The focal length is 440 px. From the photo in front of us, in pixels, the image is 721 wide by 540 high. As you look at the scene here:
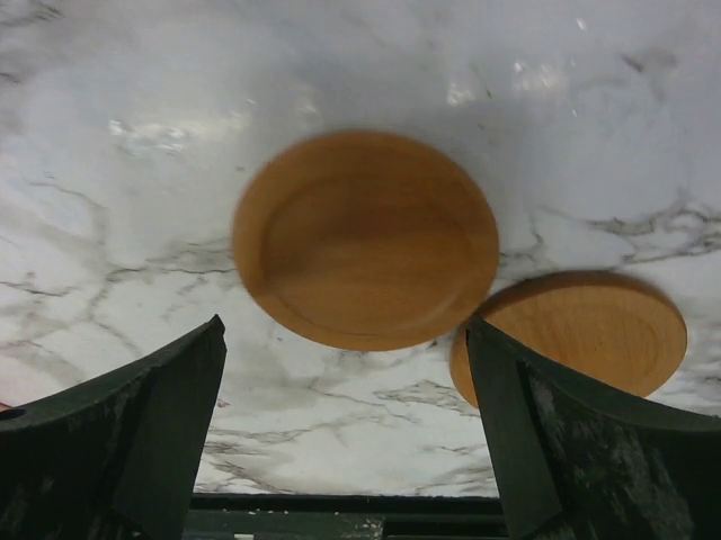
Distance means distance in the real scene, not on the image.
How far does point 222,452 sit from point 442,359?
0.154 metres

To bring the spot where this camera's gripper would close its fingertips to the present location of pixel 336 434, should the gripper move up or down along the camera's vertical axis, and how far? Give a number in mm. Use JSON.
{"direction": "down", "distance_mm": 69}

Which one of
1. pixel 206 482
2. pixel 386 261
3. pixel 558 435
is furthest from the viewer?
pixel 206 482

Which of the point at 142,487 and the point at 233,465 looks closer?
the point at 142,487

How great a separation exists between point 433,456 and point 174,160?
0.203m

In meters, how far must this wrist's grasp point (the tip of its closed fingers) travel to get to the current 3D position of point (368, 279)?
0.021

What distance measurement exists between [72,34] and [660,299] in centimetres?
20.1

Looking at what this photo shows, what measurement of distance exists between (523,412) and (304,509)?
267mm

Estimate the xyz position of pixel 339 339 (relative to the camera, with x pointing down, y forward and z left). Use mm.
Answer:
(27, 178, 10)

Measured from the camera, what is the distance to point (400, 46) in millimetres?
112

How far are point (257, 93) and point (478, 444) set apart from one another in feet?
0.675

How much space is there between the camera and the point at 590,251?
150 mm

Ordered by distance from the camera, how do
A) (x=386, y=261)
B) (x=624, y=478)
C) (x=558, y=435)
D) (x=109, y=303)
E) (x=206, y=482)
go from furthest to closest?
(x=206, y=482) → (x=109, y=303) → (x=386, y=261) → (x=558, y=435) → (x=624, y=478)

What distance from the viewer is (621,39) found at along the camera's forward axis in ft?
0.354

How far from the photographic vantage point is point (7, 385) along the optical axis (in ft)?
0.749

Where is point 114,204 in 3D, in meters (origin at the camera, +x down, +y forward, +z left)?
(-0.023, 0.149, 0.085)

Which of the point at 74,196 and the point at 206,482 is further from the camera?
the point at 206,482

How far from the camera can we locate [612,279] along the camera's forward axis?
15.5 cm

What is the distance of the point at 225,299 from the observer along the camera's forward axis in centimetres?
17.6

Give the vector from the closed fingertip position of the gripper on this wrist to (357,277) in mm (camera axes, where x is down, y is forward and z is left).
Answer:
(-18, 8, -4)

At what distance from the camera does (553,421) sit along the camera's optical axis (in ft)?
0.274

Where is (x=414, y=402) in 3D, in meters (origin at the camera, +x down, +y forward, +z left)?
(0.063, 0.215, -0.025)

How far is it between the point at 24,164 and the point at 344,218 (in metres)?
0.105

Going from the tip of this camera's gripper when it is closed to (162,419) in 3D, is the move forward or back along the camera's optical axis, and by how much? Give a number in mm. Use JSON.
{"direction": "back", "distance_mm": 46}

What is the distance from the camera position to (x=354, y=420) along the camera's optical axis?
0.229 metres

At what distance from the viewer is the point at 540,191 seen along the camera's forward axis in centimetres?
13.6

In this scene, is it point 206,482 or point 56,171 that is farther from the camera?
point 206,482
